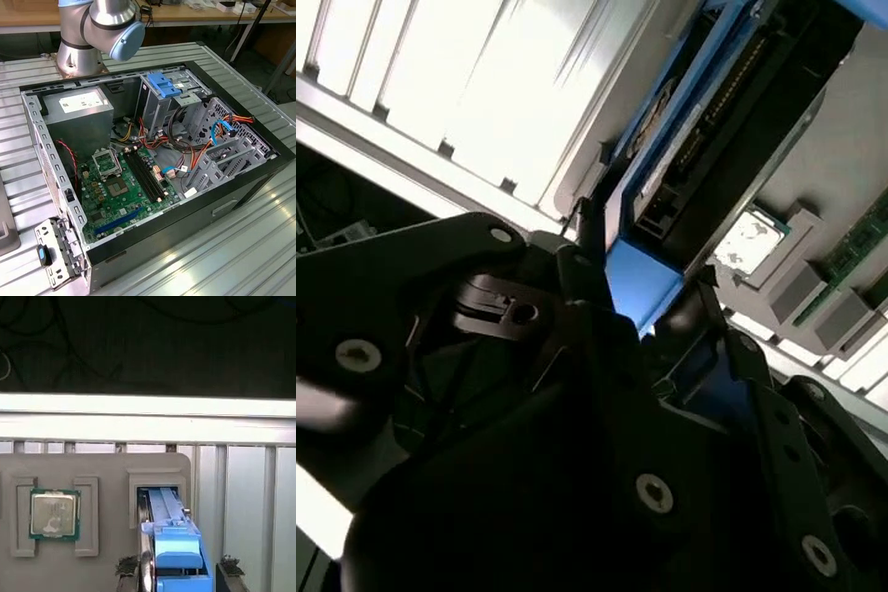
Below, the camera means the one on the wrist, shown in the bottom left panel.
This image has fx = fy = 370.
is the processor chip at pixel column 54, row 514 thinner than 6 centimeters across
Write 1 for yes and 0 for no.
1

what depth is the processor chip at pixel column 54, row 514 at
approximately 26.7 centimeters

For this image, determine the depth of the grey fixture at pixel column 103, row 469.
approximately 27.9 centimeters

